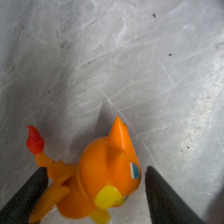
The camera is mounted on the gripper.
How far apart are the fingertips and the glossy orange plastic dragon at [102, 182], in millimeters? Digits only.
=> 15
